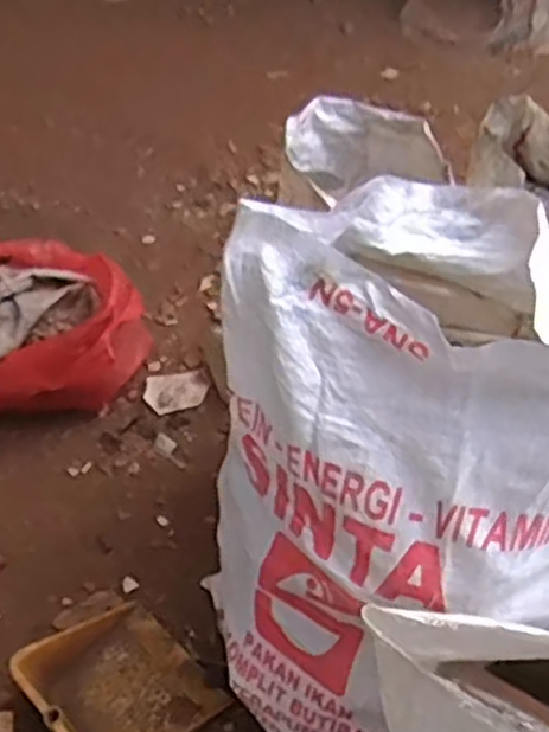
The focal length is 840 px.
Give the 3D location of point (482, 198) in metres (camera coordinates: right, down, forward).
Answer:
(0.252, -0.203, 1.016)

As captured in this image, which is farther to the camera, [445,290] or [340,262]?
[445,290]

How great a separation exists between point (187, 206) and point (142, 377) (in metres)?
0.62

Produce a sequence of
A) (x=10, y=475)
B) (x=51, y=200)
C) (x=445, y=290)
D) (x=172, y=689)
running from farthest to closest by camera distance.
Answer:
(x=51, y=200)
(x=10, y=475)
(x=172, y=689)
(x=445, y=290)

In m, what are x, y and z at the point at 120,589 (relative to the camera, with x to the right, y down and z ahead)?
(-0.294, 0.428, 1.603)

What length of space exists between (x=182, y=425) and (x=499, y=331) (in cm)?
91.1

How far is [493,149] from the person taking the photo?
1.25 metres

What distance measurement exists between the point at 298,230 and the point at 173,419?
3.445 feet

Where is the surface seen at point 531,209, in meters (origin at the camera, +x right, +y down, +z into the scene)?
(0.307, -0.187, 0.994)

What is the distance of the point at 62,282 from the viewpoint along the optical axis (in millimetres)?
1846

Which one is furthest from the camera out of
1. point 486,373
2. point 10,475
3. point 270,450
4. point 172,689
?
point 10,475

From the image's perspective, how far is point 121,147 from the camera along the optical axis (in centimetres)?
243.5

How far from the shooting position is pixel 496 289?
1047 mm

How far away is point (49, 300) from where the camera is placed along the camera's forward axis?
1.79 m

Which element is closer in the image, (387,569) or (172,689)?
(387,569)

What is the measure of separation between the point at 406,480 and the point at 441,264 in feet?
1.02

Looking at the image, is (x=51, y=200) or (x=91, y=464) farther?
(x=51, y=200)

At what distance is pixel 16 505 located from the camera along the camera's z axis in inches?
67.64

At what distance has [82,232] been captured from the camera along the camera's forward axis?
2244 millimetres

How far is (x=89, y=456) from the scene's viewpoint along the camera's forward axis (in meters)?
1.80

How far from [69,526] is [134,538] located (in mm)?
138

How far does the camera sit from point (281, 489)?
0.94 m

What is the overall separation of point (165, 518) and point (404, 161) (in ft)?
2.77
